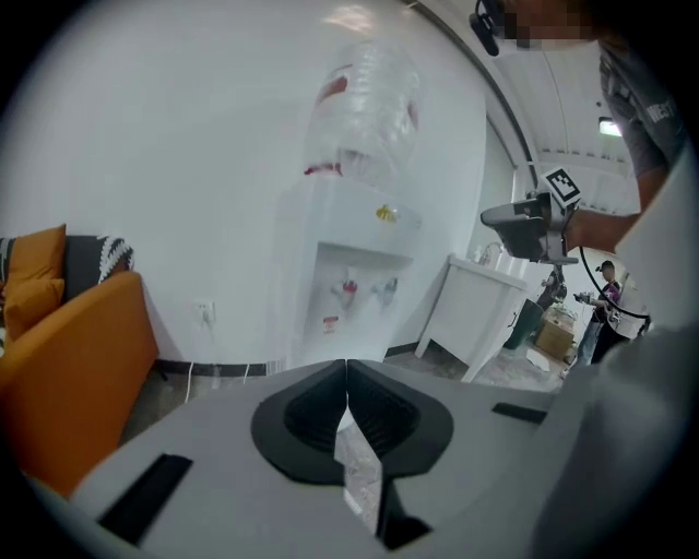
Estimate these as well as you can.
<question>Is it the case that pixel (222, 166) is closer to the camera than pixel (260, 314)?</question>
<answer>Yes</answer>
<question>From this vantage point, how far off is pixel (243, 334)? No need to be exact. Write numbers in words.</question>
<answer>Sixty centimetres</answer>
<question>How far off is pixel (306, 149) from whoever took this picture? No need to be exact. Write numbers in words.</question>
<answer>Forty-five centimetres</answer>
